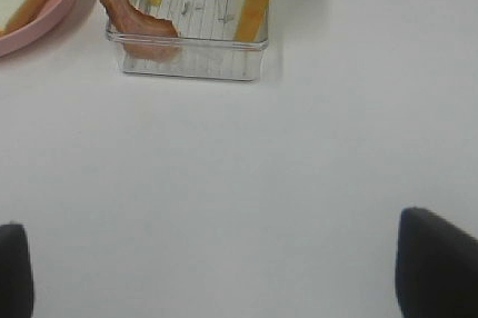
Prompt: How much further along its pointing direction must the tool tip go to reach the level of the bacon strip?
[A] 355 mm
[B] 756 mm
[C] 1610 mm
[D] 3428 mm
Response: A

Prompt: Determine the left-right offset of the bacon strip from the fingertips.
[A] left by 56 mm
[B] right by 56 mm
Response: A

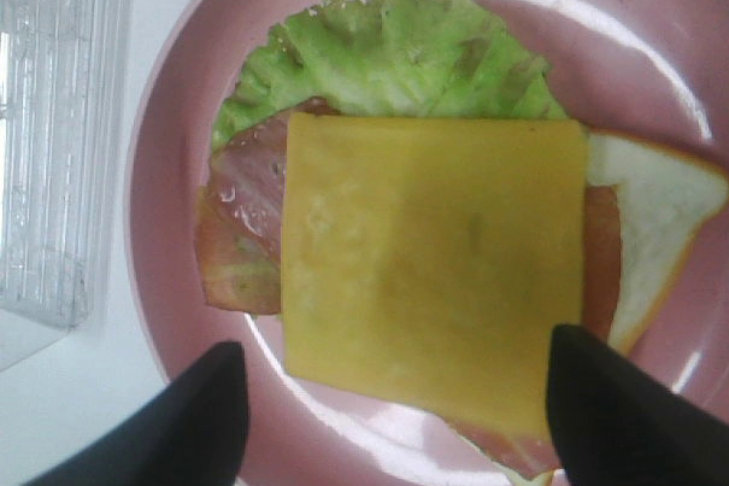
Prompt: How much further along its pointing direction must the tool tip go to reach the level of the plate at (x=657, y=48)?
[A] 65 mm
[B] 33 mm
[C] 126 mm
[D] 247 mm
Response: A

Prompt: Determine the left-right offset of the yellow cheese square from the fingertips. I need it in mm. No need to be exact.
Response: right by 13 mm

